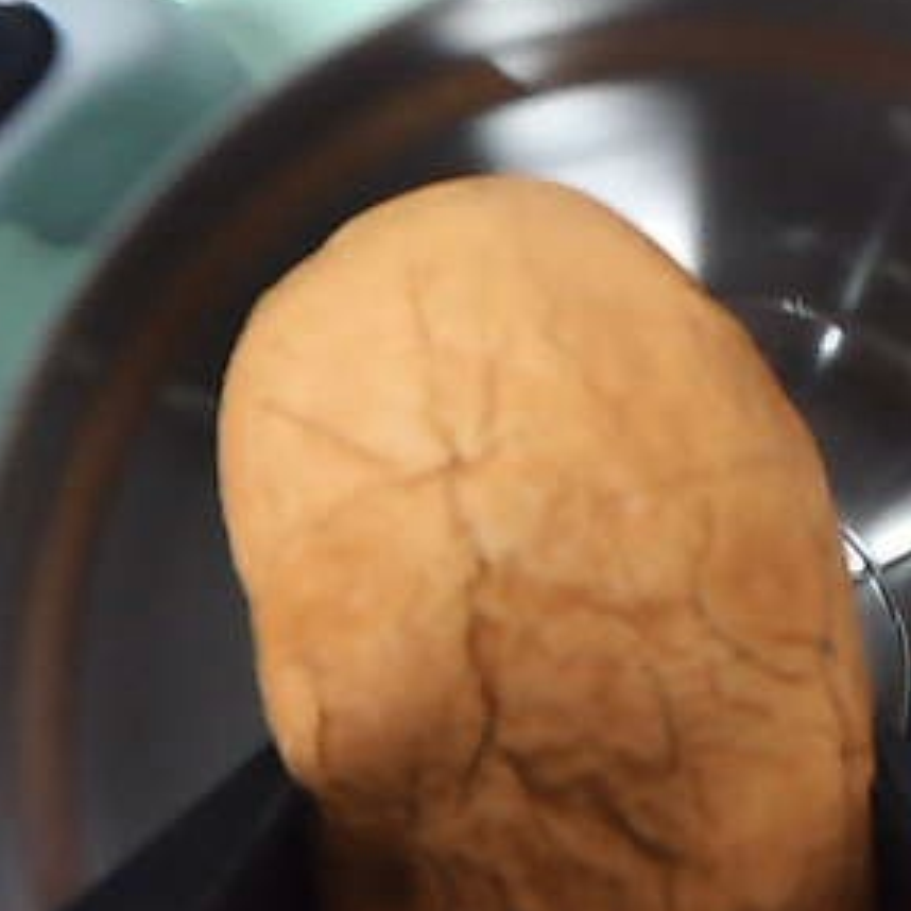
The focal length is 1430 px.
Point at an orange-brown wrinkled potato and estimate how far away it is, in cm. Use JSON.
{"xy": [559, 692], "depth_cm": 10.3}
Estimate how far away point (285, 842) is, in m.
0.102
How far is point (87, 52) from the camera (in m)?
0.178
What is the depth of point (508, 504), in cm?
11.0
